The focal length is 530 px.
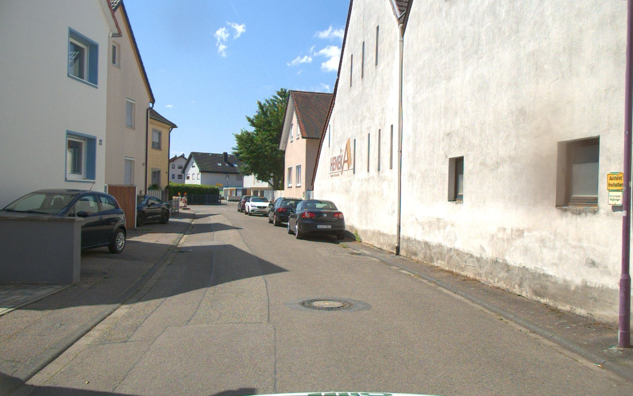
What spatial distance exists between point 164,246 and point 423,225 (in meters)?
7.87

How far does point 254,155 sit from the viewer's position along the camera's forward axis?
5094cm

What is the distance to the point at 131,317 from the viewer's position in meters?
6.87

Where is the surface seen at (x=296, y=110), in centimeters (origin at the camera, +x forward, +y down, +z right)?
(3578, -541, -166)

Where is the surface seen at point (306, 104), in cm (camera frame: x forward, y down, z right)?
(3651, -588, -105)

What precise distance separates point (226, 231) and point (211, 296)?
13984mm

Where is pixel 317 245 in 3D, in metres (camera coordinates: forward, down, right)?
(16.97, 1.52, -0.14)

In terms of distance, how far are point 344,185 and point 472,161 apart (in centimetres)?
1125

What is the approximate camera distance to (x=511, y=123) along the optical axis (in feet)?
30.3

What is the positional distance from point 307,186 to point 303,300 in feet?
86.6

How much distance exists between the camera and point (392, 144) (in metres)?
15.6

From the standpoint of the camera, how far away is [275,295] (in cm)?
805

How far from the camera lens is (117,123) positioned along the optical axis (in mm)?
26691

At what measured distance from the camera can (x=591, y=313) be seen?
7.10 metres

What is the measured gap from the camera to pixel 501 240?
9.36 meters

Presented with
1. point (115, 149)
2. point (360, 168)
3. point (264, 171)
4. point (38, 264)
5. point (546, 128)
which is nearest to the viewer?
point (546, 128)

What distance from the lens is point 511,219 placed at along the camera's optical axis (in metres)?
9.13

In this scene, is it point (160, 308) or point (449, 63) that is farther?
point (449, 63)

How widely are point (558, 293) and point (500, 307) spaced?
0.84 meters

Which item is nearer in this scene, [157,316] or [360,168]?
[157,316]

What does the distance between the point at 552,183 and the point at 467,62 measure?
372 cm

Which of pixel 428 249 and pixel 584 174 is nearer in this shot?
pixel 584 174

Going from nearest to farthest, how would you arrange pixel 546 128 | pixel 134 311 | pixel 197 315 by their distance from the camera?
pixel 197 315 → pixel 134 311 → pixel 546 128
